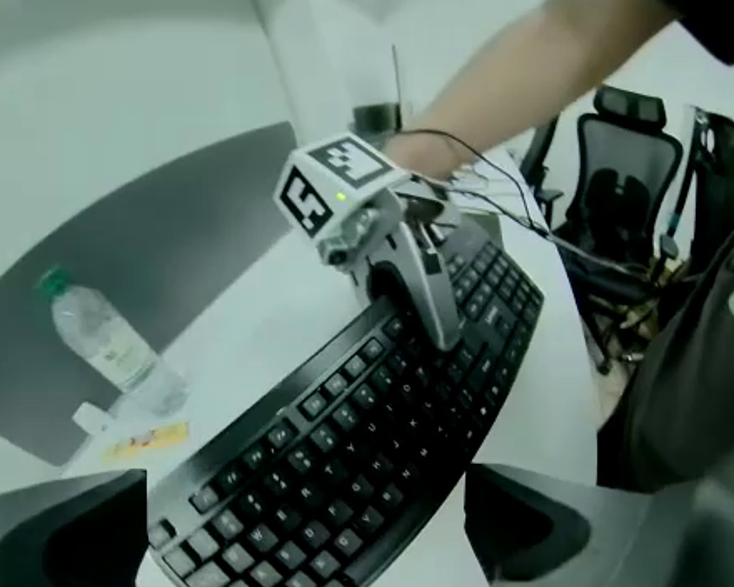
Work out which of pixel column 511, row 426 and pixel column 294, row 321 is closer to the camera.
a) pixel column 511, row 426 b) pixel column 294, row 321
a
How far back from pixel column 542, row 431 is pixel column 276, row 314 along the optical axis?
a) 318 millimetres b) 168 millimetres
b
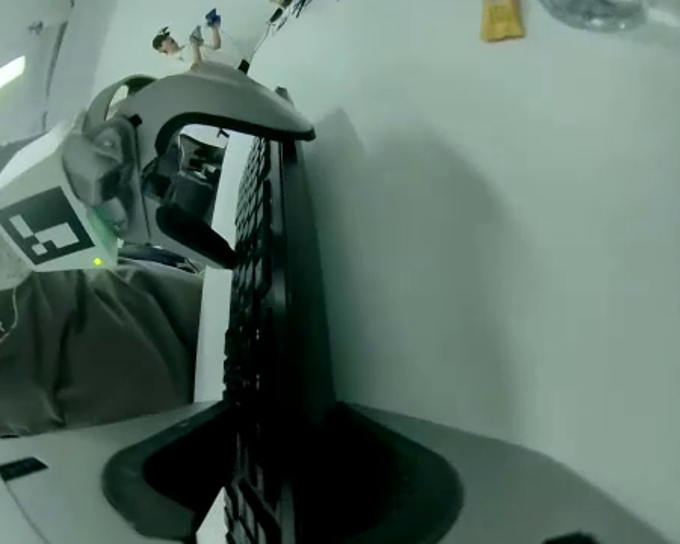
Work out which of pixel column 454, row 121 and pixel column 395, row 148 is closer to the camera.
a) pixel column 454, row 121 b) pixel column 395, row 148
a
